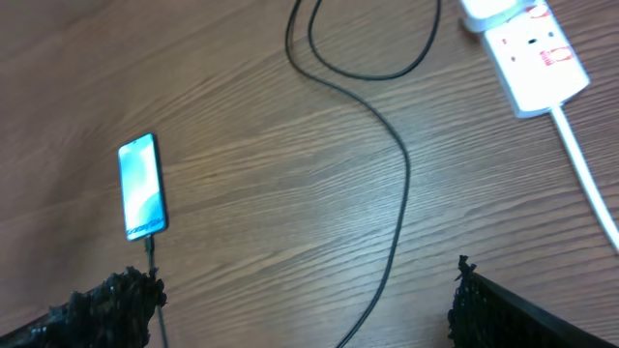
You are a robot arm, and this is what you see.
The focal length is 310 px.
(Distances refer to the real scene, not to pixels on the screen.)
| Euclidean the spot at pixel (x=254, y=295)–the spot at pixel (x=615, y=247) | 37.8 cm |
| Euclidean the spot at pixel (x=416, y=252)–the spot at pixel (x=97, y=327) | 32.7 cm |
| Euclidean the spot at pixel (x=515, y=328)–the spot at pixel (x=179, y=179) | 46.7 cm |
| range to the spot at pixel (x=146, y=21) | 56.7 cm |
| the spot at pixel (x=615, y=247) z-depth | 28.9 cm |
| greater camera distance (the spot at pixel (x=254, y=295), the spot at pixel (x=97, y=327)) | the spot at pixel (x=254, y=295) |
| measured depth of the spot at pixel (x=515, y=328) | 6.9 cm |
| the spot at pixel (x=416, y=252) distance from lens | 34.5 cm |
